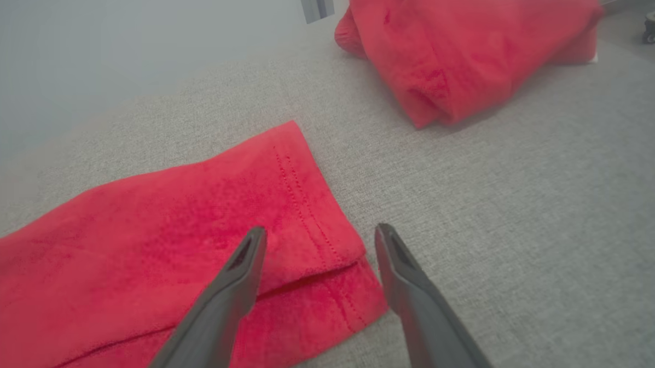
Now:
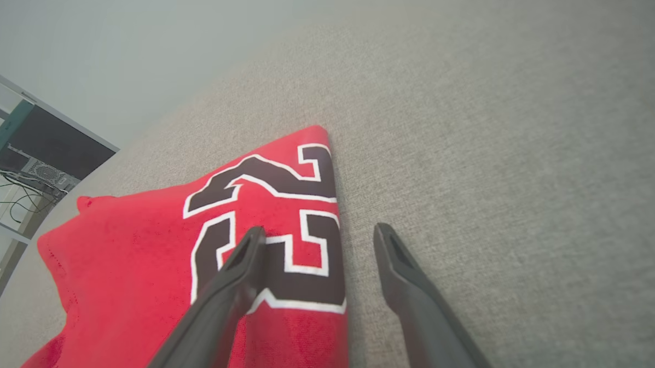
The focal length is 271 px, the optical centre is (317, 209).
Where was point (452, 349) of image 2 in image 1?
on the gripper
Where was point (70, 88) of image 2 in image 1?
out of view
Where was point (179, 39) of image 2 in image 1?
[23, 76]
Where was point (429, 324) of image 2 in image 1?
on the gripper
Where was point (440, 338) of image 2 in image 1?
on the gripper
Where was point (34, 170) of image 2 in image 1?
out of view
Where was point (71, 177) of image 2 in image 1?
out of view
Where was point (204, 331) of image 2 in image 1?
on the gripper
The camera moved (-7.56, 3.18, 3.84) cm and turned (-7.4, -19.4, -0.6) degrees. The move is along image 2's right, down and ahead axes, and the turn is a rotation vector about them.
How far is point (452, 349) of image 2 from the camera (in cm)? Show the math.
In image 1: it moves with the camera, so can't triangulate
Depth by eye ≈ 5.9 cm
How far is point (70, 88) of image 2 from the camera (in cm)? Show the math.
In image 1: out of view, so can't triangulate
Depth by eye ≈ 63.1 cm
